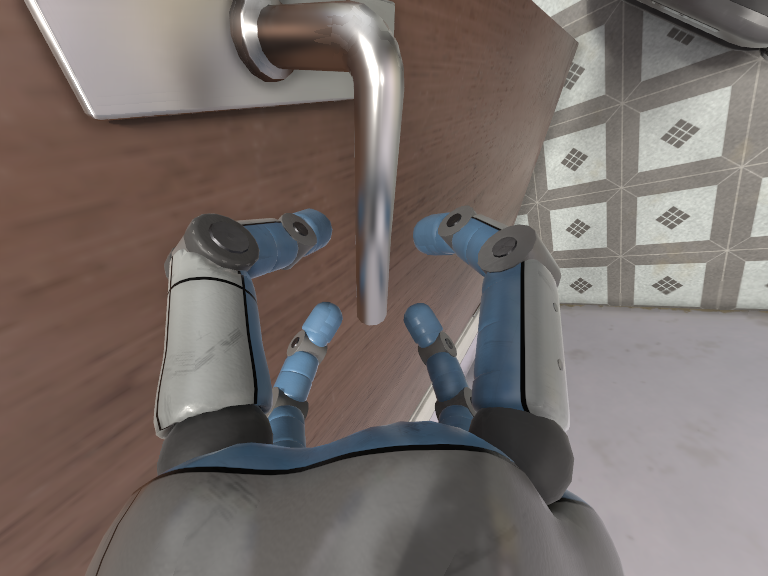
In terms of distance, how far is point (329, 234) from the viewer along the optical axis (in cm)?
10.6

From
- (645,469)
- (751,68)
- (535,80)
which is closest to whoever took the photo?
(535,80)

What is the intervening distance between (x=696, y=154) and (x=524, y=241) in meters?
1.078

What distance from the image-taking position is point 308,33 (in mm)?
82

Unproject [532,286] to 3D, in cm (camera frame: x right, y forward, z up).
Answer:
(3.0, 5.6, 0.0)

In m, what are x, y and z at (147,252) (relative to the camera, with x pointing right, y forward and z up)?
(-0.086, 0.100, 0.013)

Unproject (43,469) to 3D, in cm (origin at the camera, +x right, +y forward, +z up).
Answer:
(-12.1, 9.9, -6.5)

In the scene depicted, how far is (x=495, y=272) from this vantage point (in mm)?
65

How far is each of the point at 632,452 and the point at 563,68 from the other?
909 millimetres

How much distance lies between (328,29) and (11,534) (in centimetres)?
19.9

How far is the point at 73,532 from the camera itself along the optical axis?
0.115m

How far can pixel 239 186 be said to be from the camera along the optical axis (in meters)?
0.119

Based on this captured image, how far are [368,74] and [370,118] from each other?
0.011 meters

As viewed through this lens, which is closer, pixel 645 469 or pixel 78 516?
pixel 78 516

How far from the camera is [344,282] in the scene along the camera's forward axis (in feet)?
0.712

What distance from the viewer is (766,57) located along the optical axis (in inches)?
21.27

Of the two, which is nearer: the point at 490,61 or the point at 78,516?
the point at 78,516

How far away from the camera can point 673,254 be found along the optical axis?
84.9 cm

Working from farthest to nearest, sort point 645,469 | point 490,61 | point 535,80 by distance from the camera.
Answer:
1. point 645,469
2. point 535,80
3. point 490,61

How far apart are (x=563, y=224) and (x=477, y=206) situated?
687 millimetres

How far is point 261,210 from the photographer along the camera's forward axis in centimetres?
13.2

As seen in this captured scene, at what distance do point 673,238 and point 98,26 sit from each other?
1213mm

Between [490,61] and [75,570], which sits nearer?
[75,570]
